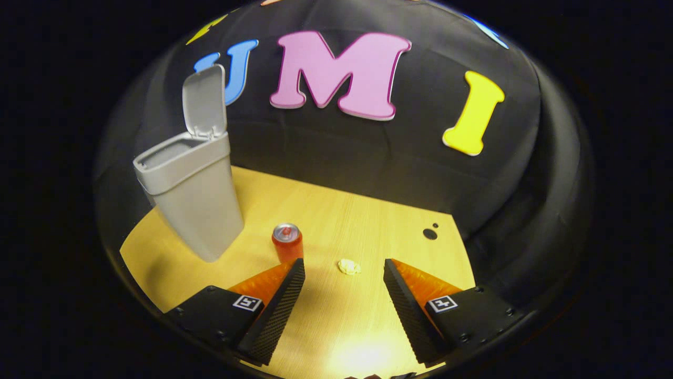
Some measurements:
Prompt: Which of the worktop at x=363, y=221 and the surface at x=393, y=196 is at the greater distance from the camera?
Response: the surface at x=393, y=196

Prompt: Which of the surface at x=193, y=177 and the surface at x=476, y=227 is at the greater distance from the camera?
Response: the surface at x=476, y=227

Prompt: Which of the surface at x=383, y=315 and the surface at x=401, y=114 is at the greater distance from the camera?
Response: the surface at x=401, y=114

Prompt: Which of the surface at x=350, y=119 and the surface at x=245, y=203 is at the greater distance from the camera?
Response: the surface at x=245, y=203

